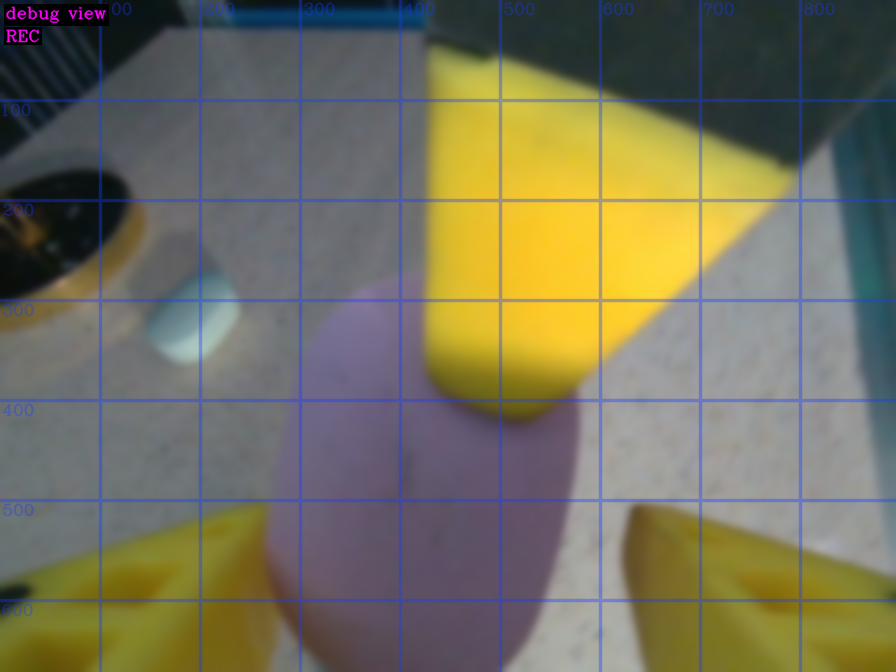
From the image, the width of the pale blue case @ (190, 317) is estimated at six centimetres.
